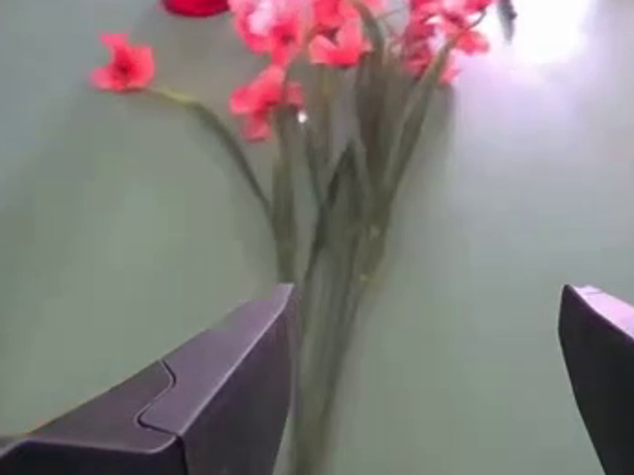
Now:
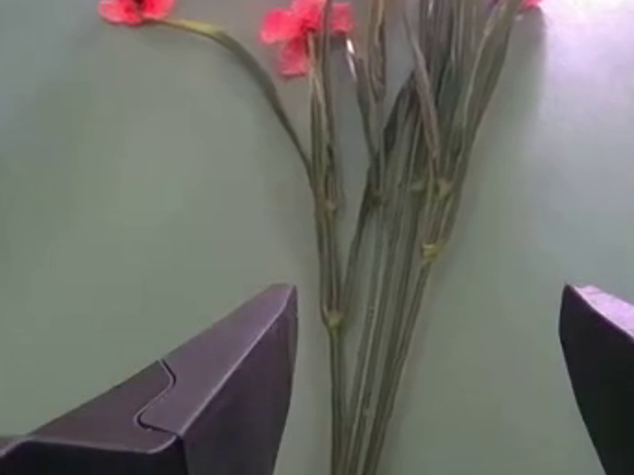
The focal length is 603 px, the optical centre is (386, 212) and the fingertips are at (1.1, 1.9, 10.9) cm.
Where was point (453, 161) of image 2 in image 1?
[381, 211]
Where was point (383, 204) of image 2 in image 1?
[328, 244]
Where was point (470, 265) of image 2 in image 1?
[399, 292]
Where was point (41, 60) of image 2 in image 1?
[43, 121]
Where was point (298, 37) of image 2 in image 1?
[261, 110]
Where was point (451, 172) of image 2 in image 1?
[379, 220]
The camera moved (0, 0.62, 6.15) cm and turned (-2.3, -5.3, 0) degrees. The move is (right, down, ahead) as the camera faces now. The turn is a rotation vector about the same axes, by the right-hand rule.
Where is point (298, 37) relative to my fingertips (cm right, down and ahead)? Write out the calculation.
In image 1: (261, 110)
Lens distortion: small
Without the rotation = (261, 110) rotated by (2.3, 5.3, 0) degrees = (318, 87)
Disparity in y = 87 − 37 = 50 px
Pixels from centre = 87 − 212 = -125 px
Depth = (focal length × move down − pixels from centre × move ahead) / disparity = (603 × 0.62 − (-125) × 6.15) / 50 = (373.86 − (-768.75)) / 50 = 1142.61 / 50 = 22.9 cm
Right of the camera = (x − centre x) × depth / focal length = (298 − 386) × 22.9 / 603 = -3.3 cm
Down from the camera = (y − centre y) × depth / focal length = (37 − 212) × 22.9 / 603 = -6.6 cm
Offset = (right, down, depth) − fingertips = (-3.3, -6.6, 22.9) − (1.1, 1.9, 10.9) = (-4.4, -8.5, 12.0) cm
Is that point where the fingertips would close? no
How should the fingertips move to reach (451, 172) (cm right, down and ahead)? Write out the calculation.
In image 1: (379, 220)
Lens distortion: small
Without the rotation = (379, 220) rotated by (2.3, 5.3, 0) degrees = (435, 196)
Disparity in y = 196 − 172 = 24 px
Pixels from centre = 196 − 212 = -16 px
Depth = (focal length × move down − pixels from centre × move ahead) / disparity = (603 × 0.62 − (-16) × 6.15) / 24 = (373.86 − (-98.4)) / 24 = 472.26 / 24 = 19.7 cm
Right of the camera = (x − centre x) × depth / focal length = (451 − 386) × 19.7 / 603 = 2.1 cm
Down from the camera = (y − centre y) × depth / focal length = (172 − 212) × 19.7 / 603 = -1.3 cm
Offset = (right, down, depth) − fingertips = (2.1, -1.3, 19.7) − (1.1, 1.9, 10.9) = (1.0, -3.2, 8.8) cm
Is that point where the fingertips would close? no
